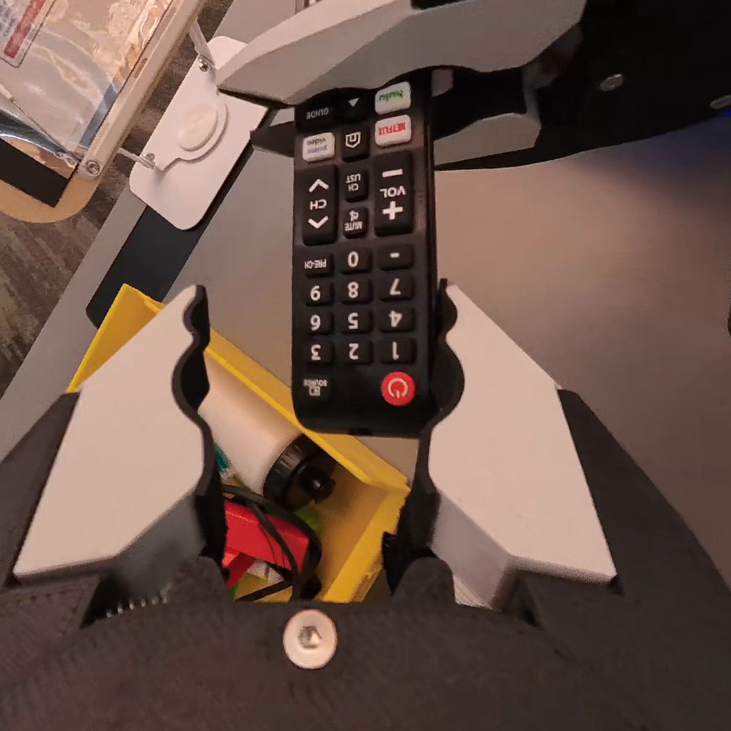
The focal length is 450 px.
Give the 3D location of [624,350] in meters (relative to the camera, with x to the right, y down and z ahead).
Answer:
(0.167, -0.014, 0.312)

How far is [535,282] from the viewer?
0.338 m

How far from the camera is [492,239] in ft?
1.160

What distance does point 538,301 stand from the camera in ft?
1.101

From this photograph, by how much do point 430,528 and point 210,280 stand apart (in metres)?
0.450

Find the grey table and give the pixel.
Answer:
(601, 270)

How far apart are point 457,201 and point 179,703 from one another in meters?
0.376

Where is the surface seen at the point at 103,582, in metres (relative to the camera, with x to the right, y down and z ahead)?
(-0.035, 0.028, 0.060)

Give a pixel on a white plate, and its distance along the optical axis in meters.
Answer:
[194,143], 0.493 meters

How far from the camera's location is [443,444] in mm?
82

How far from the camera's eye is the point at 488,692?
5.1 cm

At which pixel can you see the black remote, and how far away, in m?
(363, 270), 0.127 m

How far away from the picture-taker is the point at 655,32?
0.369 ft

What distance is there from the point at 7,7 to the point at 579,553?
1.551ft

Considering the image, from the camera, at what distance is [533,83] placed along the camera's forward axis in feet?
0.482

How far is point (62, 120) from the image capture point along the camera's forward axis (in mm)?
339

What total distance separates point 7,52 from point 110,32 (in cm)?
7.8

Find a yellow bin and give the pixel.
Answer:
(363, 503)
